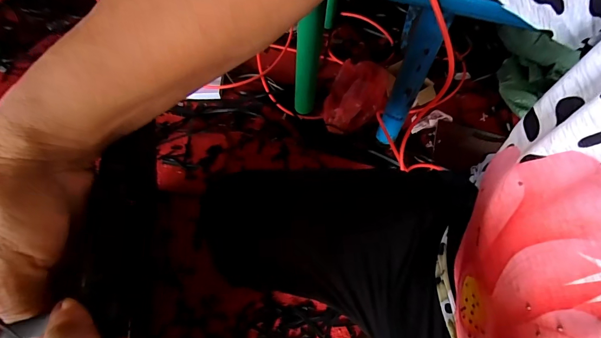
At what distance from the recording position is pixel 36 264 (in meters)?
0.144

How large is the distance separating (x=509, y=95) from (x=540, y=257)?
1077 mm

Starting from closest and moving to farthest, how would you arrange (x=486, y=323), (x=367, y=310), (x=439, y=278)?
(x=486, y=323), (x=439, y=278), (x=367, y=310)

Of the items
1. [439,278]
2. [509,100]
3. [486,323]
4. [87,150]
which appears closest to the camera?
[87,150]

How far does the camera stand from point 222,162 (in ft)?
2.936

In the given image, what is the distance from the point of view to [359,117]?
932 millimetres

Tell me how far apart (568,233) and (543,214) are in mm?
14

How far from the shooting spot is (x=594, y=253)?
0.144 metres

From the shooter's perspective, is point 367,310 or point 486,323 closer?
point 486,323

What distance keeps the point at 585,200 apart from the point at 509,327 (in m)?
0.080

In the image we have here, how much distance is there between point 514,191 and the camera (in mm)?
183

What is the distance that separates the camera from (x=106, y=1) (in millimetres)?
145

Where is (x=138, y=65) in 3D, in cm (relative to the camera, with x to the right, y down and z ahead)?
(-7.6, -4.9, 15.2)

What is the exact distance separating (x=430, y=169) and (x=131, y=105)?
0.861 meters

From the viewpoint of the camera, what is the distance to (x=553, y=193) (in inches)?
6.43

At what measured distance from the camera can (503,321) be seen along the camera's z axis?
0.597 feet

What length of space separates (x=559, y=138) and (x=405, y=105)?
64.3 centimetres

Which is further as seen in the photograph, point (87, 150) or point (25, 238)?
point (87, 150)

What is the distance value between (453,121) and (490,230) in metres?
0.901

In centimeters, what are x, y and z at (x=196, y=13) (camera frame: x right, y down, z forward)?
(-4.7, -7.1, 14.6)

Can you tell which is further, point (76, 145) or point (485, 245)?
point (485, 245)

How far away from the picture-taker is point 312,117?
985mm

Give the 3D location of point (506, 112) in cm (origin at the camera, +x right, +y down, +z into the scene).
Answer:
(66.5, -18.1, 103.9)
